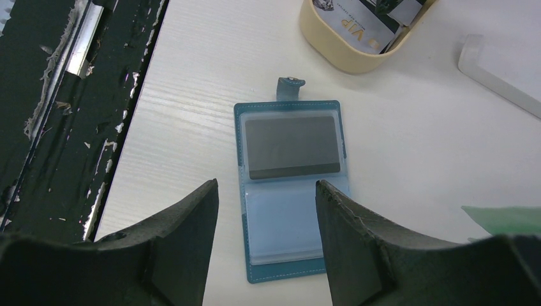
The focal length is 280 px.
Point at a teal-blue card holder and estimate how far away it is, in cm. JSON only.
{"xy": [288, 129], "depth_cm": 25.5}
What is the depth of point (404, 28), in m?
0.29
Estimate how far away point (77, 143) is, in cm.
23.1
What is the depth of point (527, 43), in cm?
33.0
